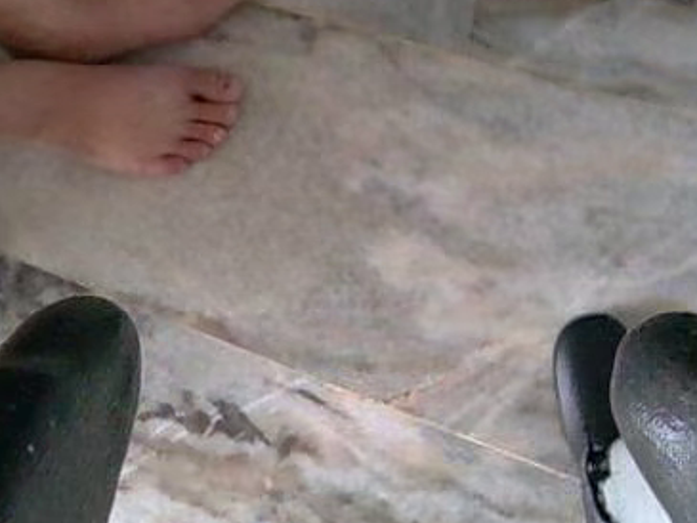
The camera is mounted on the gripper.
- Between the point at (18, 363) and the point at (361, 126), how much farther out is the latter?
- 0.620 meters
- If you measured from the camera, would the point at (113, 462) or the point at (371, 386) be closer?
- The point at (113, 462)
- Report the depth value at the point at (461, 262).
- 0.669 meters
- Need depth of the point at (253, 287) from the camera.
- 0.700 meters
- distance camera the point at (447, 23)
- 0.695 meters
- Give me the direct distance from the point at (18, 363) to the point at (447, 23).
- 0.667 meters
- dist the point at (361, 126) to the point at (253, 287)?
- 0.173 meters
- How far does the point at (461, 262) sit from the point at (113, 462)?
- 0.592 meters
